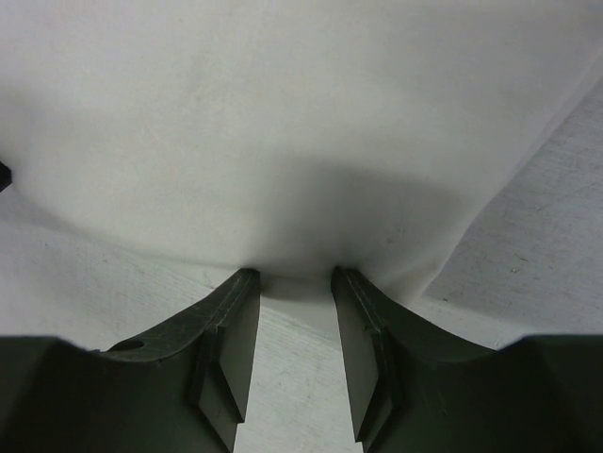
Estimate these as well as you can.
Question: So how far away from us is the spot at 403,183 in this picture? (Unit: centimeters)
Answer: Estimated at 12.4 cm.

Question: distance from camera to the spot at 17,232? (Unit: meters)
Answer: Approximately 0.228 m.

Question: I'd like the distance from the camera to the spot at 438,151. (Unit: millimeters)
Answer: Approximately 117 mm.

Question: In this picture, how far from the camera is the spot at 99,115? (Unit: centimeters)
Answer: Roughly 15.1 cm from the viewpoint.

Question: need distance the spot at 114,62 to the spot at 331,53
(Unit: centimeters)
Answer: Looks like 8.5 cm.

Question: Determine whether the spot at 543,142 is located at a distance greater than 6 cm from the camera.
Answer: yes

